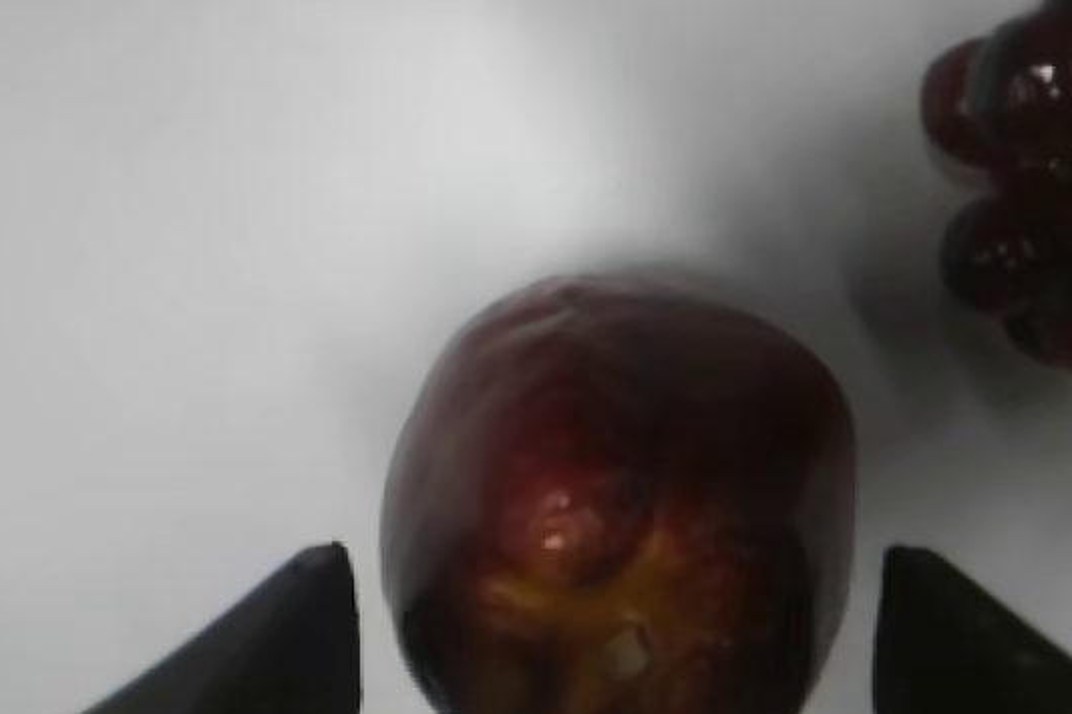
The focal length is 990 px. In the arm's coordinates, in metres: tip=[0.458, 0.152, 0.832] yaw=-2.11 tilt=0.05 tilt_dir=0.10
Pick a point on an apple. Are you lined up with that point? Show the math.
Apple: at (618, 540)
Going straight down, the gripper lands at: (608, 614)
Error right in the picture ≈ 0.002 m
Error up in the picture ≈ 0.013 m
Picture right, in the arm's axes = (cos(yaw), sin(yaw)) = (cos(-2.11), sin(-2.11)) = (-0.513, -0.858)
Picture up, in the arm's axes = (-sin(yaw), cos(yaw)) = (0.858, -0.513)
Move = error right · picture right + error up · picture up = 0.002 · (-0.513, -0.858) + 0.013 · (0.858, -0.513) = (0.010, -0.008) m
New position = tip + move = (0.458, 0.152) + (0.010, -0.008) = (0.468, 0.144) m
Length of the move = √(0.010² + (-0.008)²) = 0.013 m
Lined up (within 0.02 m)? 0.013 < 0.02, so yes
